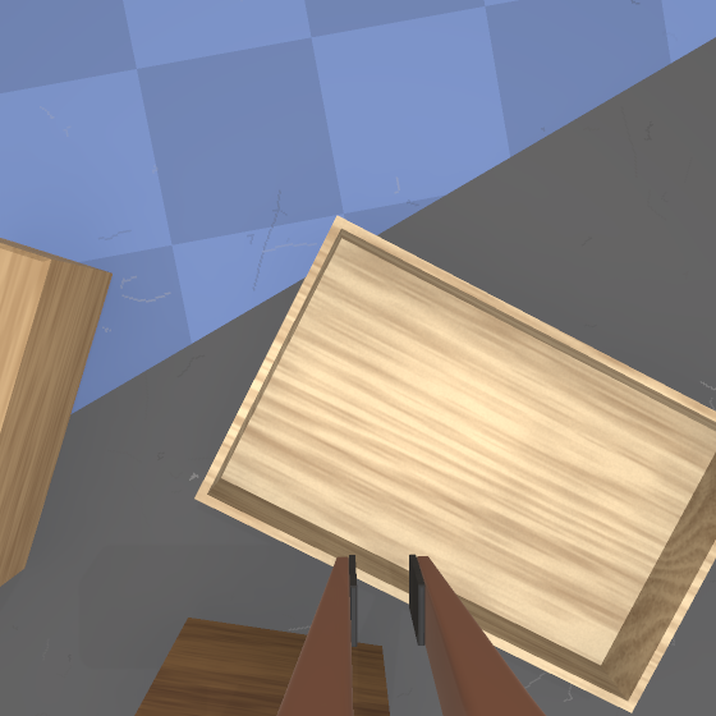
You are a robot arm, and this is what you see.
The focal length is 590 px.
Q1. How far apart are the tray at <477, 463> and the surface at <403, 192> in real space, point to point? [centimetres]
A1. About 9 cm.

Q2. Next, the distance between the surface at <289, 610> and the surface at <697, 104>. [centimetres]
A2. Best guess: 20 cm.

Q3. depth from camera for the tray at <477, 463>
[centimetres]
A3. Looks like 18 cm.

Q4. So is the surface at <289, 610> further from the camera than 30 cm, would you say?
A4. No

